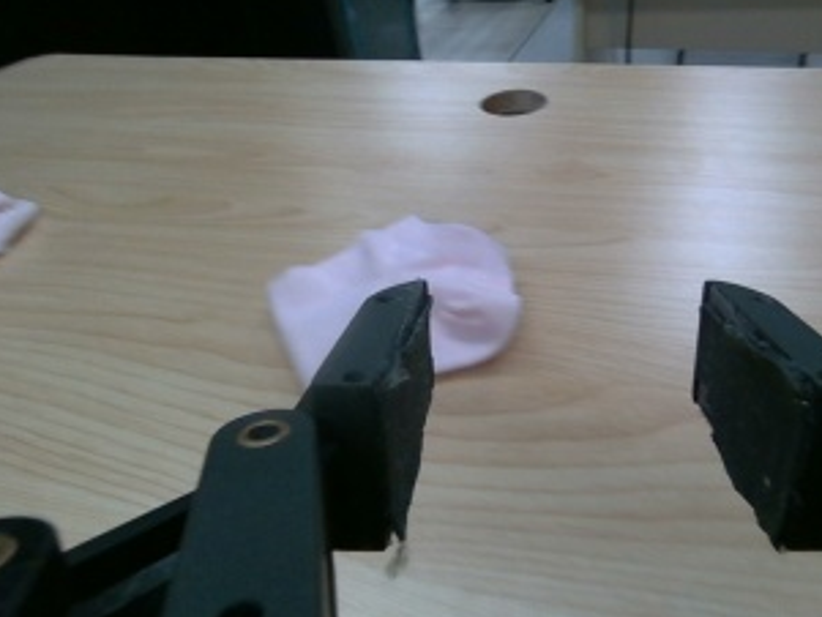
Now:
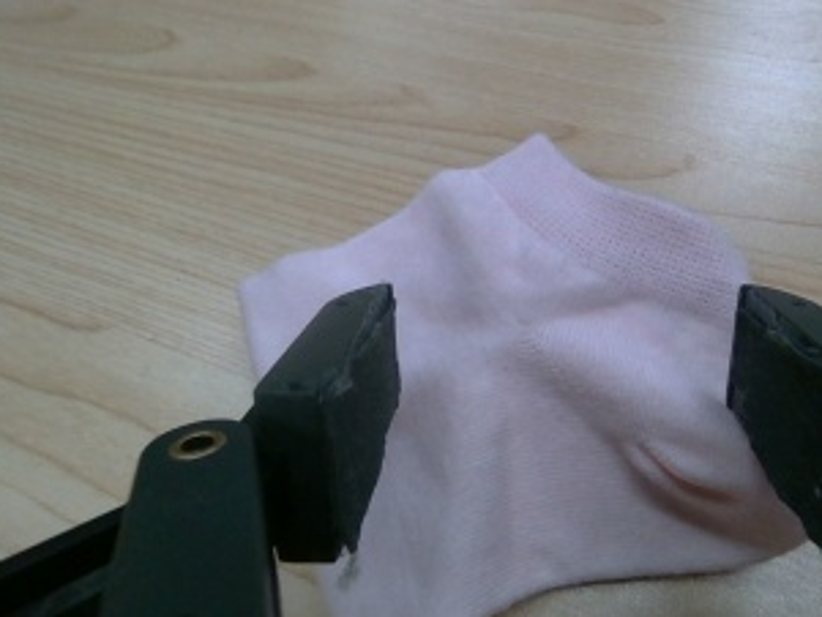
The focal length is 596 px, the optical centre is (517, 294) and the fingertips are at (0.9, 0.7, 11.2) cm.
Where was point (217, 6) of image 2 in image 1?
[251, 188]
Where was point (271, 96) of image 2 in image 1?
[281, 222]
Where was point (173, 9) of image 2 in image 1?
[227, 191]
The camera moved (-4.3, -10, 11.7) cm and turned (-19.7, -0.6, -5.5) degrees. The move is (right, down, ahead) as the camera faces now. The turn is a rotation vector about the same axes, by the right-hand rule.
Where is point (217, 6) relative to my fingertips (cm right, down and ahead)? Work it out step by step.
In image 1: (251, 188)
Lens distortion: small
With the camera's turn undone = (251, 188) rotated by (19.7, 0.6, 5.5) degrees = (245, -76)
Shift in y = -76 - 6 = -82 px
Pixels from centre = -76 - 294 = -370 px
Depth = (focal length * move down - pixels from centre * move ahead) / shift = (596 * (-10) - (-370) * 11.7) / (-82) = (-5960 - (-4329)) / (-82) = -1631 / (-82) = 19.9 cm
Right of the camera = (x - centre x) * depth / focal length = (217 - 517) * 19.9 / 596 = -10.0 cm
Down from the camera = (y - centre y) * depth / focal length = (6 - 294) * 19.9 / 596 = -9.6 cm
From the fingertips = (right, down, depth) - fingertips = (-10.0, -9.6, 19.9) - (0.9, 0.7, 11.2) = (-10.9, -10.3, 8.7) cm
Would the fingertips close on that exact spot? no
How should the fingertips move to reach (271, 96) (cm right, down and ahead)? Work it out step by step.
In image 1: (281, 222)
Lens distortion: small
With the camera's turn undone = (281, 222) rotated by (19.7, 0.6, 5.5) degrees = (281, -29)
Shift in y = -29 - 96 = -125 px
Pixels from centre = -29 - 294 = -323 px
Depth = (focal length * move down - pixels from centre * move ahead) / shift = (596 * (-10) - (-323) * 11.7) / (-125) = (-5960 - (-3779.1)) / (-125) = -2180.9 / (-125) = 17.4 cm
Right of the camera = (x - centre x) * depth / focal length = (271 - 517) * 17.4 / 596 = -7.2 cm
Down from the camera = (y - centre y) * depth / focal length = (96 - 294) * 17.4 / 596 = -5.8 cm
From the fingertips = (right, down, depth) - fingertips = (-7.2, -5.8, 17.4) - (0.9, 0.7, 11.2) = (-8.1, -6.5, 6.2) cm
Would the fingertips close on that exact spot? no
